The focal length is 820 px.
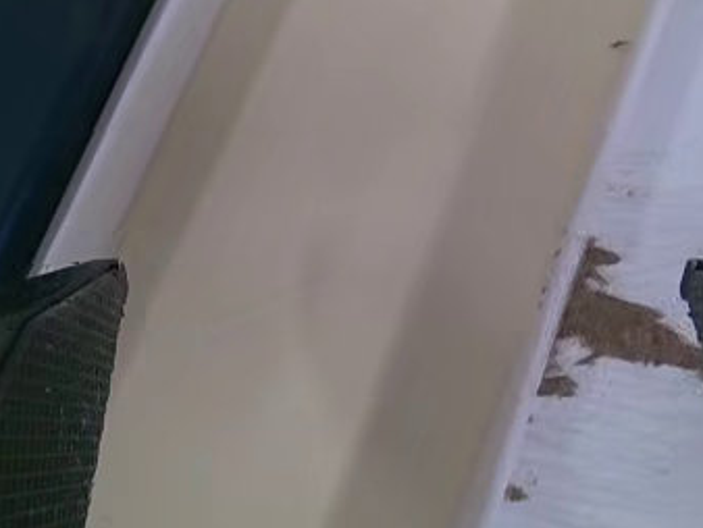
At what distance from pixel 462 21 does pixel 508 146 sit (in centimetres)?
2.6

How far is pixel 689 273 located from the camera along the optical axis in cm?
10.6

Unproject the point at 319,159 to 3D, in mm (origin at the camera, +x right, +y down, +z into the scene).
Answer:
(-6, -20, 155)

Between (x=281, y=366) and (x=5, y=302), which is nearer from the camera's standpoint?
(x=5, y=302)

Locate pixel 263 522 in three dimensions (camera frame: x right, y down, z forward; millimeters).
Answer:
(-16, 45, 146)

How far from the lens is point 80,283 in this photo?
0.297ft

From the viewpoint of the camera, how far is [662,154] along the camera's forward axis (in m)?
0.153

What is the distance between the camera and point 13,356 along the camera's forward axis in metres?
0.070

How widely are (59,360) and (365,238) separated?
0.080 meters

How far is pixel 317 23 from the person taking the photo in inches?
6.20

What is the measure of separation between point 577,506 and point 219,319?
7.2 cm

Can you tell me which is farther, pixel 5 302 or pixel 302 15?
pixel 302 15

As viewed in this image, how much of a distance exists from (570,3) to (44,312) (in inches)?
4.64

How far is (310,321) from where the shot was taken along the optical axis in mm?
151

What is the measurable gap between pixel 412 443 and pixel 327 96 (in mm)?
66

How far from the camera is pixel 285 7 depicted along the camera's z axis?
158 mm

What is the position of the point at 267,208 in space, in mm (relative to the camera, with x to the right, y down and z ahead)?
(-16, -10, 154)

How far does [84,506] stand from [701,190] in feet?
0.393

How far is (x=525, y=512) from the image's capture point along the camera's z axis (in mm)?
147

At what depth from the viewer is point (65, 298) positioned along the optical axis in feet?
0.275
